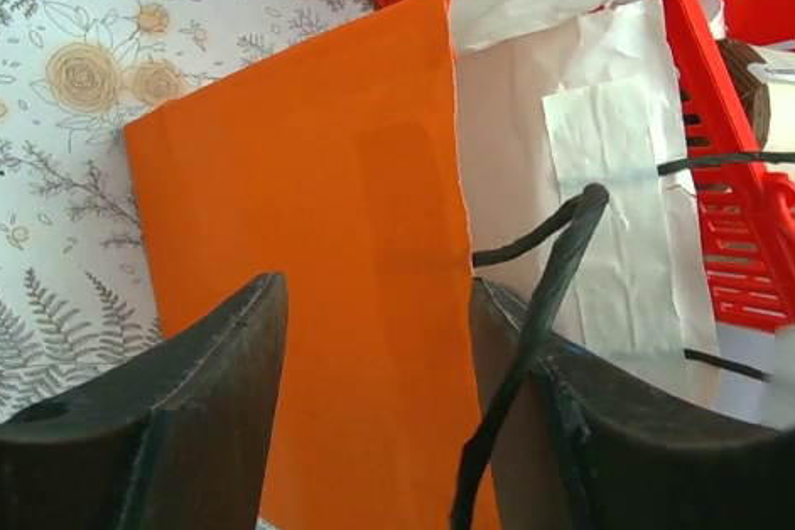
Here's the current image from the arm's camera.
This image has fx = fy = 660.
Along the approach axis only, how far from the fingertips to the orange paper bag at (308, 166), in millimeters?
In the gripper's forward direction, the gap from the tips to the orange paper bag at (308, 166) measures 78mm.

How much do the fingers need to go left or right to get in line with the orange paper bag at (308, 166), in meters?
I need to move sideways to line up with the orange paper bag at (308, 166), and the move is 0.025m left.

